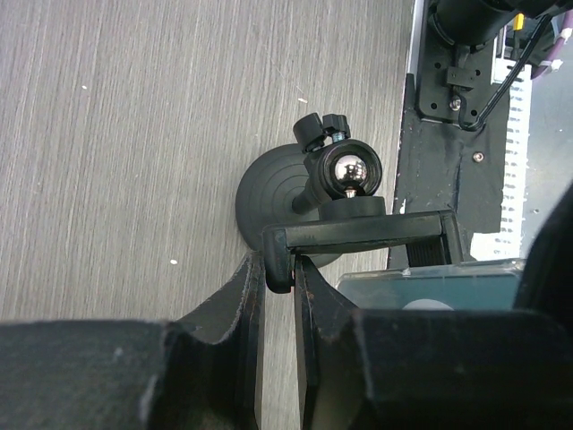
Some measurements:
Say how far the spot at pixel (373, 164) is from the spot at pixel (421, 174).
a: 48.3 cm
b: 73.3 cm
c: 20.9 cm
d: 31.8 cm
c
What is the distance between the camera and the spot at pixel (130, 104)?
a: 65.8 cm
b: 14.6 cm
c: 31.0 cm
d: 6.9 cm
c
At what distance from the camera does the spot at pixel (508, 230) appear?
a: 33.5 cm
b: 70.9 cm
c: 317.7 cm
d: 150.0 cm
a
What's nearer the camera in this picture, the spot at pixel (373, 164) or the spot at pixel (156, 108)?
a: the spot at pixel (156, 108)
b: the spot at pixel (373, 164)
b
